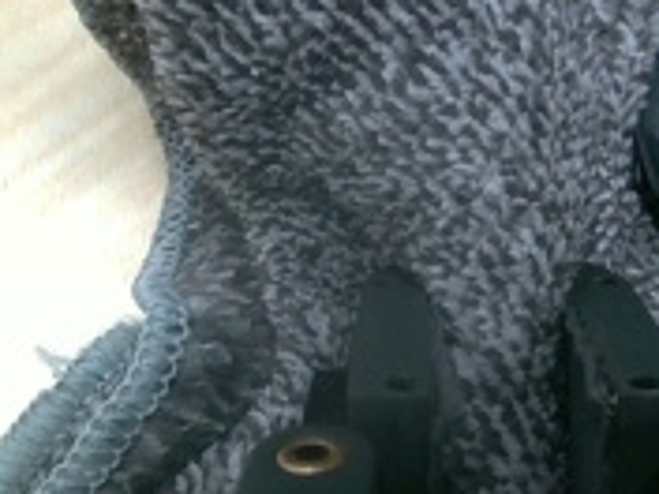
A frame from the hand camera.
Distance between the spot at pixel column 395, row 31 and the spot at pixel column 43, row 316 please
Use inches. 3.0 inches
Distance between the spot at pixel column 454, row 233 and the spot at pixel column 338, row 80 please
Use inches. 0.7 inches
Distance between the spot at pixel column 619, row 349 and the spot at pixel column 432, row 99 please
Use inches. 1.1 inches
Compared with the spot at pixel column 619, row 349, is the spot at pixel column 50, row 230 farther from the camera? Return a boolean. True
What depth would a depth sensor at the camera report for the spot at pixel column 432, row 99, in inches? 3.0 inches
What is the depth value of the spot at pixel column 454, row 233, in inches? 3.1 inches
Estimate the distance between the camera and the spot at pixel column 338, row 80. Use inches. 3.1 inches
